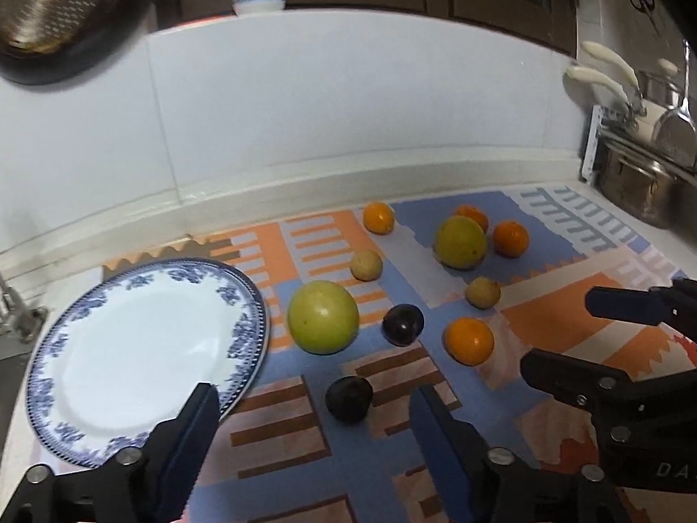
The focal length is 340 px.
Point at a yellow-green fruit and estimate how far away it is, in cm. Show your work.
Location: (322, 312)
Edges: (323, 281), (323, 354)
Size in pixels = 354 - 281 = 73 px
True size ≈ 4.8 cm
Distance = focal length × true size / size in pixels = 340 × 4.8 / 73 = 22.4 cm
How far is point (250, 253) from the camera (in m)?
0.344
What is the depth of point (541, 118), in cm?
42.3
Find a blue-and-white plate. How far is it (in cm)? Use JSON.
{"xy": [118, 365], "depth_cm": 23.5}
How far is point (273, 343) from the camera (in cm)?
24.9
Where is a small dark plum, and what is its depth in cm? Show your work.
Location: (350, 395)
Edges: (340, 420), (356, 376)
Size in pixels = √((356 - 340)² + (420 - 376)²) = 47 px
True size ≈ 2.7 cm
Distance = focal length × true size / size in pixels = 340 × 2.7 / 47 = 19.5 cm
